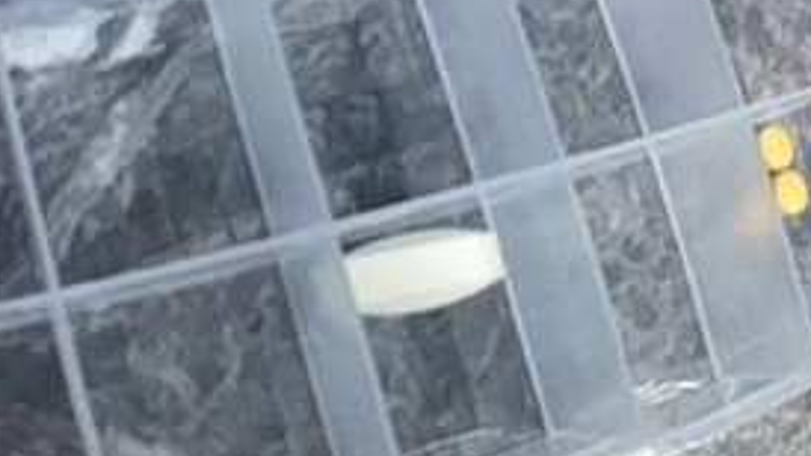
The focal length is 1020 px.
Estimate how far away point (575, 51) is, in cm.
12.3
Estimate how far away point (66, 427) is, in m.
0.099
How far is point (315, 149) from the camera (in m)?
0.113
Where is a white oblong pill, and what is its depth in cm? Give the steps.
Position in the image: (430, 270)
Edge pixels: (351, 285), (502, 255)
Size in pixels = √((502 - 351)² + (285 - 255)²) = 154 px
True size ≈ 1.7 cm
Depth = focal length × true size / size in pixels = 1020 × 1.7 / 154 = 11.3 cm
